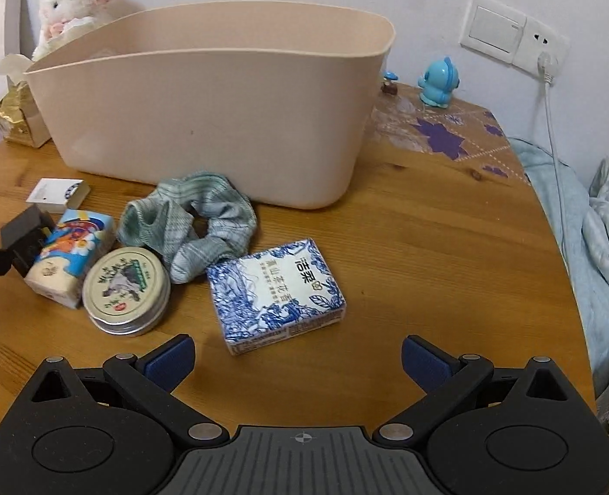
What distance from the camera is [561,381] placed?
0.07 meters

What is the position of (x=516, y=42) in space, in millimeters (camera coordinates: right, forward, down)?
(302, 322, -299)

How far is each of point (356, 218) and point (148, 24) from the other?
33.6 centimetres

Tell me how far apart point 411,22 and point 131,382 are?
48.9 centimetres

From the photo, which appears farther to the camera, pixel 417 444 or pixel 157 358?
pixel 157 358

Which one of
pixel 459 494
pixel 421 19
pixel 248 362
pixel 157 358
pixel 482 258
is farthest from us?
pixel 421 19

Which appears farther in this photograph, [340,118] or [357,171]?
[357,171]

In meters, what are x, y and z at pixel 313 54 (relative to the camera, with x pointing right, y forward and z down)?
(0.004, 0.132, -0.089)

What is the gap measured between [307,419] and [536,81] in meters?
0.54

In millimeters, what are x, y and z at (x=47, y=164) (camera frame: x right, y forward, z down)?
(-284, 268, -97)

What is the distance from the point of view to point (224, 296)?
0.525 ft

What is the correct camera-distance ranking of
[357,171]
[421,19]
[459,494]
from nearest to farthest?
[459,494]
[357,171]
[421,19]

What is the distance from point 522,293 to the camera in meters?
0.20

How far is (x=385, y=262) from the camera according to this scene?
210mm

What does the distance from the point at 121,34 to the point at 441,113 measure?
40.7 centimetres

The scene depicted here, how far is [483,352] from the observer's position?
171 millimetres

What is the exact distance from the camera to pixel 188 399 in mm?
145

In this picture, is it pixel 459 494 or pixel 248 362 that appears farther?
pixel 248 362

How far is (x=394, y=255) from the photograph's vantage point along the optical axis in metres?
0.21

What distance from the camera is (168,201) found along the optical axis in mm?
179

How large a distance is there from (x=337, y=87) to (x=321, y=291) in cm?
10.4

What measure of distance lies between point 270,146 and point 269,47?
20.1cm

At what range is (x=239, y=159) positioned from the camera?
192 millimetres
